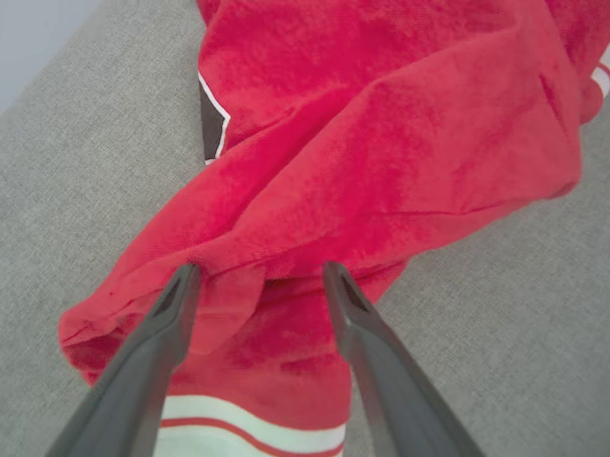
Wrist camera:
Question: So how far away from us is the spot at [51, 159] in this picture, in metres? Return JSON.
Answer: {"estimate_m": 0.192}

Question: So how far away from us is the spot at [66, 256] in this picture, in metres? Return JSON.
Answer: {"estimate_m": 0.179}

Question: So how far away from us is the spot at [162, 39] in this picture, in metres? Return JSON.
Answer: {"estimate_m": 0.204}

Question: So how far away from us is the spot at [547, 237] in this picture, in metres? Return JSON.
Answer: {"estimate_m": 0.185}

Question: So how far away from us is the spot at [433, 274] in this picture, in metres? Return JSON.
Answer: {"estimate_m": 0.178}

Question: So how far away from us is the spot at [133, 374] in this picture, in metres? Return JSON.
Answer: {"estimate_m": 0.060}

